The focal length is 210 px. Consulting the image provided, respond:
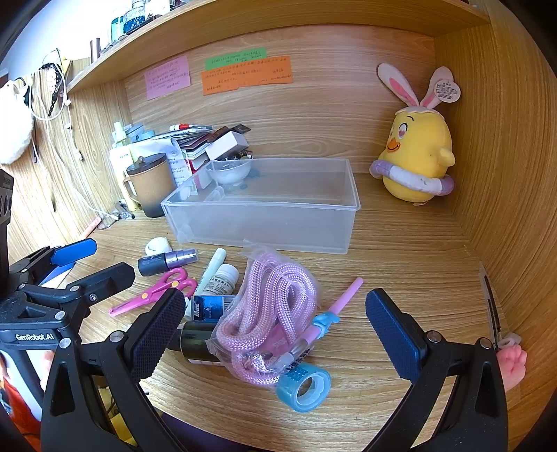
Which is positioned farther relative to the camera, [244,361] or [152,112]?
[152,112]

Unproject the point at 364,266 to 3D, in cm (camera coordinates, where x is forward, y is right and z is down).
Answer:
(24.6, 11.1, 4.3)

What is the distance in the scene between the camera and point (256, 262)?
0.181 metres

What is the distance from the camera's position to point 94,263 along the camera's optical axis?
30.1cm

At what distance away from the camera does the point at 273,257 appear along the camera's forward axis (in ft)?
0.638

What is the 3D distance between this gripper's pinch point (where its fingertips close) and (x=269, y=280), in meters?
0.049

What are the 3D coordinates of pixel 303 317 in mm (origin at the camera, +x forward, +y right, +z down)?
(180, 26, 77)

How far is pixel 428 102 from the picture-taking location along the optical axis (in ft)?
0.837

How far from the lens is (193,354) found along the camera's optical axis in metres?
0.148

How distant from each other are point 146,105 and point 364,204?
0.604m

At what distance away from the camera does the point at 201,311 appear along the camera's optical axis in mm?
188

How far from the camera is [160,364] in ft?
0.538

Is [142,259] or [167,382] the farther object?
[142,259]

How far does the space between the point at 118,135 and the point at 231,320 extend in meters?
0.440

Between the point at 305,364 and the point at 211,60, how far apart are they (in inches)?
21.92

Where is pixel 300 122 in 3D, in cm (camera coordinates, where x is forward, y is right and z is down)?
(42.2, 5.6, -23.5)

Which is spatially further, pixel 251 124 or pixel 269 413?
pixel 251 124

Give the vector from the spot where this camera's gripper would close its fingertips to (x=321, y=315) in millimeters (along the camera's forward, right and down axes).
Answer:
(39, 38, 34)

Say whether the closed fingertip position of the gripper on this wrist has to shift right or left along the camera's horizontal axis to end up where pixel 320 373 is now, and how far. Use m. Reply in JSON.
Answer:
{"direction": "right", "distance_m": 0.031}

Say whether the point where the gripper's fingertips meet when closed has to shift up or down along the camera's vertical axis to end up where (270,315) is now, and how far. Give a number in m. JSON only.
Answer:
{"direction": "down", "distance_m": 0.029}

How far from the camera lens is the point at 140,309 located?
22.1 cm

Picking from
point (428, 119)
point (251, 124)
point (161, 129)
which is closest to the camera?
point (428, 119)

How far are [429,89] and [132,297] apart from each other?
1.964 ft

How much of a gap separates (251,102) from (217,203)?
0.980 ft

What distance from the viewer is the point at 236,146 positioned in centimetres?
42.7

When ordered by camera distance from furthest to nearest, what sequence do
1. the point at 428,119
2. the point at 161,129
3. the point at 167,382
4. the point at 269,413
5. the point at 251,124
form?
the point at 161,129, the point at 251,124, the point at 428,119, the point at 167,382, the point at 269,413

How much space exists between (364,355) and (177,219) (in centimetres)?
28.7
